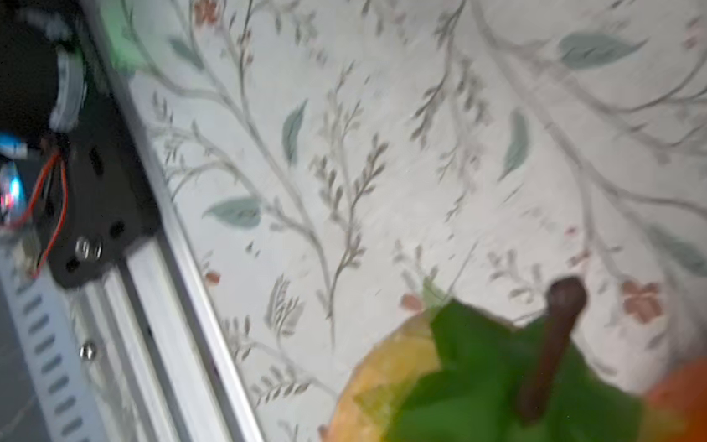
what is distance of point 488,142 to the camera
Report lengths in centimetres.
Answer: around 21.8 cm
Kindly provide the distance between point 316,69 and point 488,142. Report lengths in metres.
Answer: around 0.087 m
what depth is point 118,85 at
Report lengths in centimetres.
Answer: around 32.1 cm
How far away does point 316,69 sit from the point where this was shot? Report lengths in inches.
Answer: around 10.2 in
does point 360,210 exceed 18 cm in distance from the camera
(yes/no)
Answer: yes
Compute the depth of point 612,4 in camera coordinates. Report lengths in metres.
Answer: around 0.190 m
